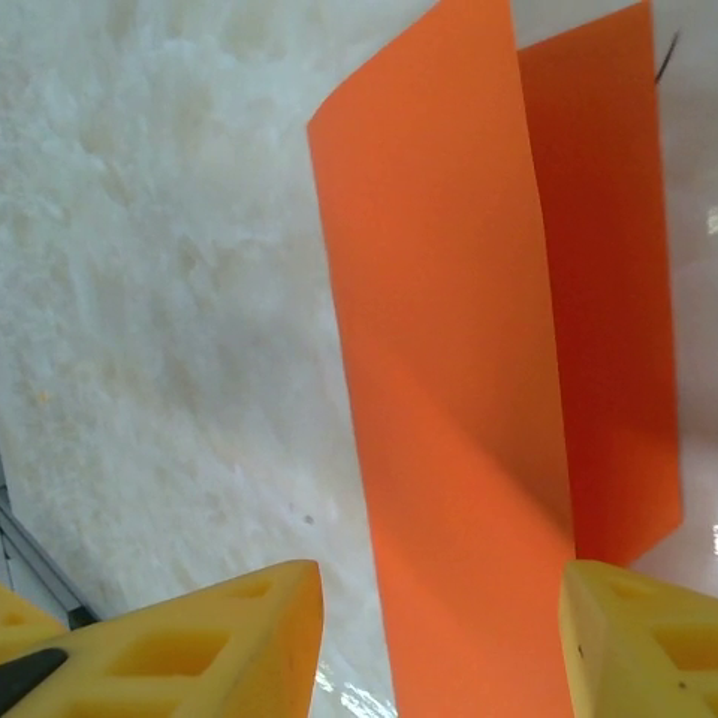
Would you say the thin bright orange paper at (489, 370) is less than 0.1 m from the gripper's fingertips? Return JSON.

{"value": true}

